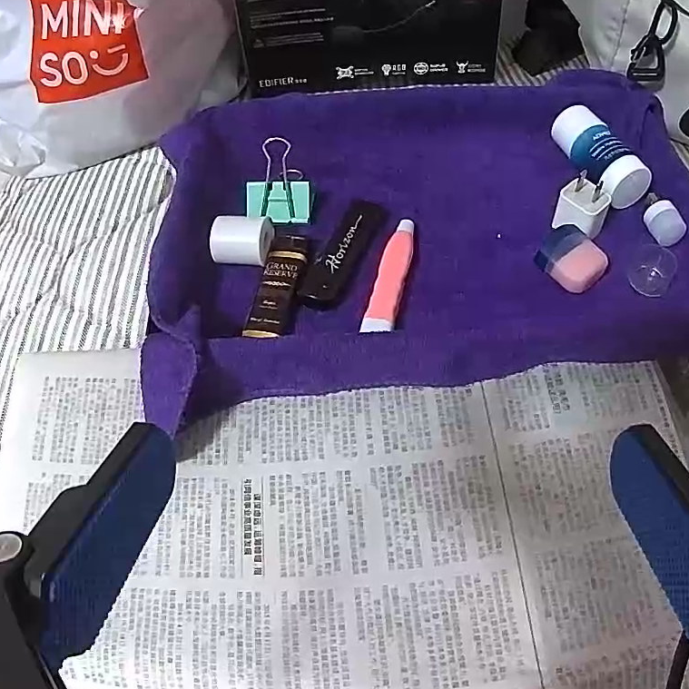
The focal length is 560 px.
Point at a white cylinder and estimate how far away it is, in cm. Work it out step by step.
Pixel: (240, 239)
Edge pixels: (209, 238), (271, 242)
Apparent span = sqrt((271 - 209)^2 + (242 - 238)^2) = 62 px
Actual span: about 3.6 cm
Distance = focal length * actual span / apparent span = 560 * 3.6 / 62 = 32.5 cm
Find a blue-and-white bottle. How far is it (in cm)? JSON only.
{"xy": [598, 152], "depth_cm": 34.3}
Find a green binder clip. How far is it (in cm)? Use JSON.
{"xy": [281, 197], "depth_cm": 34.2}
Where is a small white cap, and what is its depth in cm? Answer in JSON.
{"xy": [664, 220], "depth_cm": 32.0}
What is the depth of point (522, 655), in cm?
19.0
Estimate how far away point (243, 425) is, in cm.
26.7
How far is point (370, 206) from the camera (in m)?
0.342
